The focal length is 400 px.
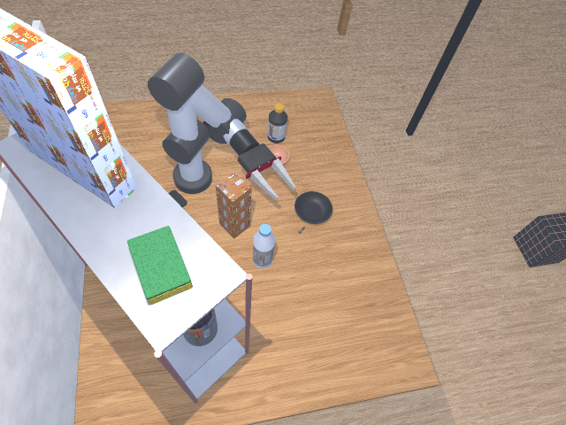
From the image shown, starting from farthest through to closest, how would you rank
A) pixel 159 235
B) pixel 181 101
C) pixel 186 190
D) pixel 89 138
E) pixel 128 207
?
pixel 186 190
pixel 181 101
pixel 128 207
pixel 159 235
pixel 89 138

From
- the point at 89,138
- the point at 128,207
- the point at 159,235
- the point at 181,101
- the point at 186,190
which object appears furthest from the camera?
the point at 186,190

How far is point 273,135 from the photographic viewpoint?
137.6cm

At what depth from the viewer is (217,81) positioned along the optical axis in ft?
9.149

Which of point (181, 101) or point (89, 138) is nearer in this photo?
point (89, 138)

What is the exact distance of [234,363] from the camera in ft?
3.295

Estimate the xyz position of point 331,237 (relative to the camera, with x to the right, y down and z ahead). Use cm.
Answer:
(14.7, 7.7, 122.3)

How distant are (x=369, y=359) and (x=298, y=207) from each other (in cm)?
48.6

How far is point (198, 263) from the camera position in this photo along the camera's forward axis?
609 millimetres

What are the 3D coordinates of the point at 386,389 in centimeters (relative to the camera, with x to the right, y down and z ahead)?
(25.9, 44.4, 100.6)

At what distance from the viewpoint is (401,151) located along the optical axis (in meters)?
2.587

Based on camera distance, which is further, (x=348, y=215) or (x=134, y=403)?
(x=348, y=215)

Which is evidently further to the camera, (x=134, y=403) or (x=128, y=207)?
(x=134, y=403)

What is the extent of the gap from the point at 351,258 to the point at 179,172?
1.964 ft

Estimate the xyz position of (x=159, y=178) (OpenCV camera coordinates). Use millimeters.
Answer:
(-397, -109, 1286)

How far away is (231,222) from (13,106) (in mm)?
633

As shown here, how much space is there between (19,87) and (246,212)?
2.265 feet

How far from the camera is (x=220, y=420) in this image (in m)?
0.939

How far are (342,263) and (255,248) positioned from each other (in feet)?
0.918

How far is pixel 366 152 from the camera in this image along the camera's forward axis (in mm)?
2558

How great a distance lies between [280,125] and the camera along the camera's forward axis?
52.43 inches

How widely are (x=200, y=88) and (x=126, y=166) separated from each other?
0.452 meters

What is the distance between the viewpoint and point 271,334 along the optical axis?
1.054 m
